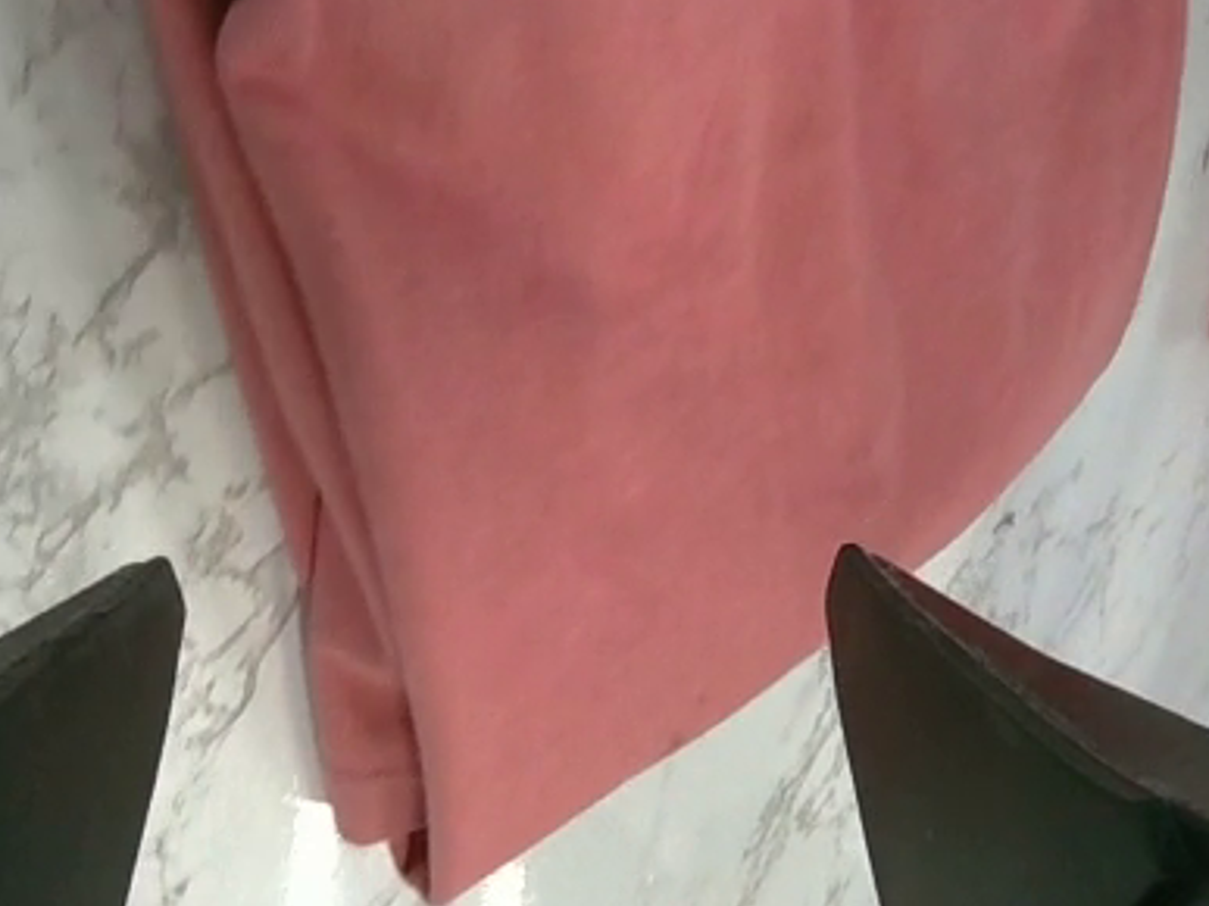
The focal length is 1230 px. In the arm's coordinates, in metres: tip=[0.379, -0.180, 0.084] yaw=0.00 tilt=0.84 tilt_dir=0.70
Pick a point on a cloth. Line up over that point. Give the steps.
Cloth: at (670, 67)
Spot straight below the gripper: (212, 418)
Offset right in the image ≈ 0.067 m
Offset up in the image ≈ 0.053 m
Image right, in the arm's axes = (cos(yaw), sin(yaw)) = (cos(0.00), sin(0.00)) = (1.000, 0.000)
Image up, in the arm's axes = (-sin(yaw), cos(yaw)) = (0.000, 1.000)
Move = offset right × image right + offset up × image up = 0.067 × (1.000, 0.000) + 0.053 × (0.000, 1.000) = (0.067, 0.053) m
Target = tip + move = (0.379, -0.180) + (0.067, 0.053) = (0.446, -0.127) m
Length of the move = √(0.067² + 0.053²) = 0.085 m
Lined up to begin with (within 0.02 m)? 0.085 ≥ 0.02, so no
